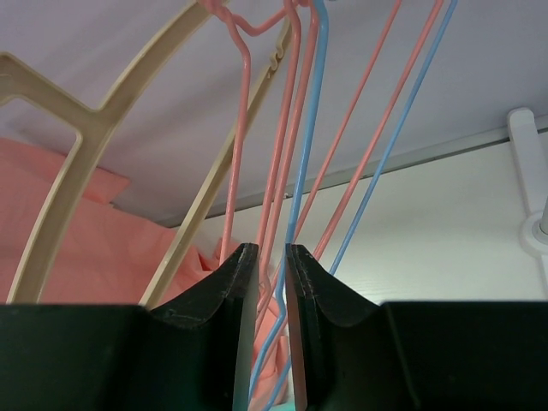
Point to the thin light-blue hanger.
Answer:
[310, 120]

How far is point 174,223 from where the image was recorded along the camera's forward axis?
76.7cm

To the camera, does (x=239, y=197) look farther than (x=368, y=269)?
Yes

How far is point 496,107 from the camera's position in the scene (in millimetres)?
477

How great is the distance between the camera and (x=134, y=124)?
1.669 feet

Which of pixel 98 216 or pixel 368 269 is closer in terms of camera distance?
pixel 368 269

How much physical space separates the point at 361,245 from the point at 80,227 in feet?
1.472

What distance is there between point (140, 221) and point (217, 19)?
16.46 inches

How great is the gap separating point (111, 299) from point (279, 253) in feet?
0.939

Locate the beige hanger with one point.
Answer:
(60, 197)

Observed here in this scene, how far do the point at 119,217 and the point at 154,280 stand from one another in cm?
39.1

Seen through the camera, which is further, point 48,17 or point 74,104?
point 48,17

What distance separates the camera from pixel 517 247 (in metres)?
0.436

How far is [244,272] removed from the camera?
0.104 m

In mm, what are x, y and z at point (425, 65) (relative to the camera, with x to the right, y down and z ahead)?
(191, -172, 415)

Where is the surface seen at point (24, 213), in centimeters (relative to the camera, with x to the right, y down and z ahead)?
(-34.6, 1.3, 46.8)

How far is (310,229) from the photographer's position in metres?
0.595

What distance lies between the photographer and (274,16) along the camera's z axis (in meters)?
0.338

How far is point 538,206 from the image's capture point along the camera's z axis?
1.387 feet
